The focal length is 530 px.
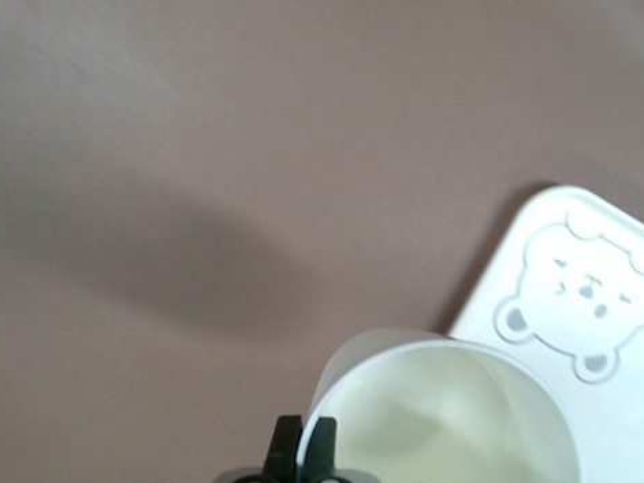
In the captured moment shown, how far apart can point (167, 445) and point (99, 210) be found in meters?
0.152

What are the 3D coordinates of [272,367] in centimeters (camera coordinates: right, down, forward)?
(-3.1, 7.9, 33.0)

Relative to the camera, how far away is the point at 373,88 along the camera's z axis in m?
0.316

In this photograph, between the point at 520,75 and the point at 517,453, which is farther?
the point at 520,75

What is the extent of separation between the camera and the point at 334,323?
32.9cm

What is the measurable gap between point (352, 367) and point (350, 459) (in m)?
0.071

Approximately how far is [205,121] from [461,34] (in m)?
0.159

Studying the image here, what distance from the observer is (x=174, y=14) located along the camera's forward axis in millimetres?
307

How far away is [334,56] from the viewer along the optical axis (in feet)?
1.027

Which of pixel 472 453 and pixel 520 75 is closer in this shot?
pixel 472 453

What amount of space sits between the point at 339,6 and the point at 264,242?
14.4 centimetres

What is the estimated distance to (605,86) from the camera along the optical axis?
0.321 meters

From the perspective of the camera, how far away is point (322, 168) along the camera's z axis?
319 mm

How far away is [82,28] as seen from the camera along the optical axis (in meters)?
0.306

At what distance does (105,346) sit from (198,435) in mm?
80

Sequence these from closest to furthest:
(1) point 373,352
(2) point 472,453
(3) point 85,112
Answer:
(1) point 373,352 → (2) point 472,453 → (3) point 85,112

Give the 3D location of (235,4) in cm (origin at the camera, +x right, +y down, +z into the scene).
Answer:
(-4.9, -13.4, 30.8)

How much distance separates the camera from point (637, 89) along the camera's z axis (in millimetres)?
322

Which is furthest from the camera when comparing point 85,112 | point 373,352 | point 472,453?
point 85,112

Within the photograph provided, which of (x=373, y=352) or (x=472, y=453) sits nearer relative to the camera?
(x=373, y=352)

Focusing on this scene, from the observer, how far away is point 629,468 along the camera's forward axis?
1.135 ft

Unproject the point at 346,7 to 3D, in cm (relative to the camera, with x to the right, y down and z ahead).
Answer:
(1.4, -13.5, 31.1)

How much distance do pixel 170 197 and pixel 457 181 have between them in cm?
17.3
